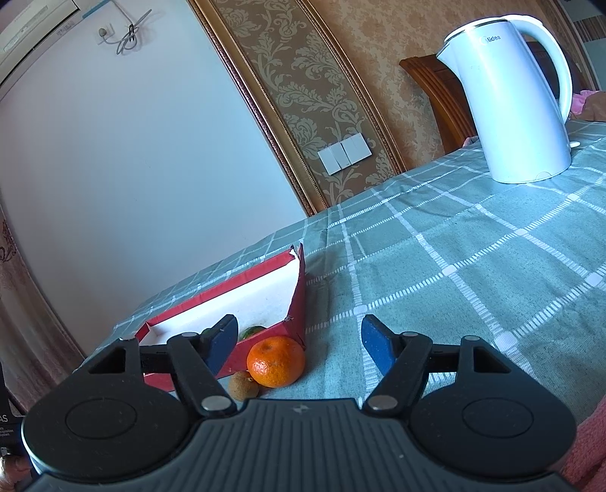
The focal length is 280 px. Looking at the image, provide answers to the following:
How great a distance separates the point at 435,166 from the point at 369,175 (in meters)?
0.364

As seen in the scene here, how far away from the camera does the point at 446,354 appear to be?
0.081 meters

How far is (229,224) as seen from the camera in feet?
3.124

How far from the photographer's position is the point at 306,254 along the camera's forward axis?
1.518ft

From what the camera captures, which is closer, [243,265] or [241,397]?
[241,397]

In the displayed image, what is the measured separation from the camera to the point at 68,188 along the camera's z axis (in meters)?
0.841

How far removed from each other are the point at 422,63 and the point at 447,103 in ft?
0.676

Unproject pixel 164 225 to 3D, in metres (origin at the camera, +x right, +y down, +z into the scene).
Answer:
(-0.488, -0.096, 0.932)

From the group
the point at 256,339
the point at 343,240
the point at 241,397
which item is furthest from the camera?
the point at 343,240

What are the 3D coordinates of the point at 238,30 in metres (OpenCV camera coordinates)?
(-0.216, -0.774, 0.744)

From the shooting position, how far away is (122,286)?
0.960 meters

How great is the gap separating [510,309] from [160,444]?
20.0 centimetres

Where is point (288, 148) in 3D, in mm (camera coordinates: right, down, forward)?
(-38, -329, 859)

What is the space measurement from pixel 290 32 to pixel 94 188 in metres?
0.934

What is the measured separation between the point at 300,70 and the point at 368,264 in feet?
2.629

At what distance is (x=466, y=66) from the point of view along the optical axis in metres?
0.268

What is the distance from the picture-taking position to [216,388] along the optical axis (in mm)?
61

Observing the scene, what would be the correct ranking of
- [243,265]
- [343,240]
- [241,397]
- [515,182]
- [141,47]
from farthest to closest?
[141,47] → [243,265] → [343,240] → [515,182] → [241,397]

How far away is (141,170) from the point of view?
879 millimetres

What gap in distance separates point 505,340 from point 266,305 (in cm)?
27.5

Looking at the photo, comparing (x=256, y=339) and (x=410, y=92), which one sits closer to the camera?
(x=256, y=339)

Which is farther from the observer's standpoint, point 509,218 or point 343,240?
point 343,240

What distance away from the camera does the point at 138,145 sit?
85.5cm
